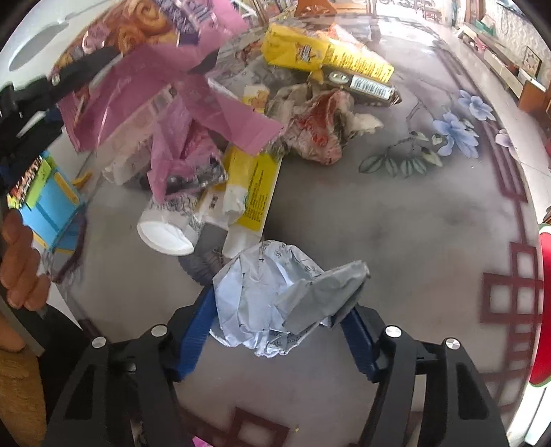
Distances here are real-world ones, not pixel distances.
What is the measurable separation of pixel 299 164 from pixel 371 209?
0.07 m

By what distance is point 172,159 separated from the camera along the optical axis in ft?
0.44

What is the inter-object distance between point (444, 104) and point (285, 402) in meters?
0.33

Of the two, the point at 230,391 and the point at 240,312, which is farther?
the point at 230,391

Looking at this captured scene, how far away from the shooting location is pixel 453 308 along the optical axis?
0.10 meters

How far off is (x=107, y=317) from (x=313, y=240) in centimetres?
24.8

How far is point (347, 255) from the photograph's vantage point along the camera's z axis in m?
0.14

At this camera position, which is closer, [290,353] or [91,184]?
[290,353]

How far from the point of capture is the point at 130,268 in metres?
0.20

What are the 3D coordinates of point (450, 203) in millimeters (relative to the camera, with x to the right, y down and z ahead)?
(138, -18, 134)

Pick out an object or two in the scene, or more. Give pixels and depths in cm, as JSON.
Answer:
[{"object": "crumpled grey paper", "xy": [276, 296], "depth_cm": 9.0}]

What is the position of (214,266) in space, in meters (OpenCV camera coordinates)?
(-0.048, 0.033, 0.166)

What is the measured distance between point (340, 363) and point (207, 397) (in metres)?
0.11

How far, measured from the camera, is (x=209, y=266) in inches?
6.56

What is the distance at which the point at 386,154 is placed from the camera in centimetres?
16.9

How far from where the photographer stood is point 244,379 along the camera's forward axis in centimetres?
12.7

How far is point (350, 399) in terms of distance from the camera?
4.00 inches

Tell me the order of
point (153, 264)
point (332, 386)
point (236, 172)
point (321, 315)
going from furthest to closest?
point (153, 264) > point (236, 172) > point (332, 386) > point (321, 315)
